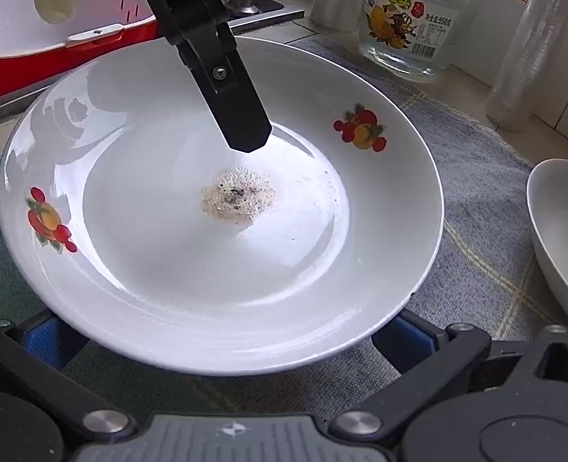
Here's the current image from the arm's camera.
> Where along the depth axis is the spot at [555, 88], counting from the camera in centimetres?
roughly 37.3 cm
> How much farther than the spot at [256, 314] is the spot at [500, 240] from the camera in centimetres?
roughly 10.7 cm
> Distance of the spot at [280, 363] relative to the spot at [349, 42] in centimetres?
roughly 38.9 cm
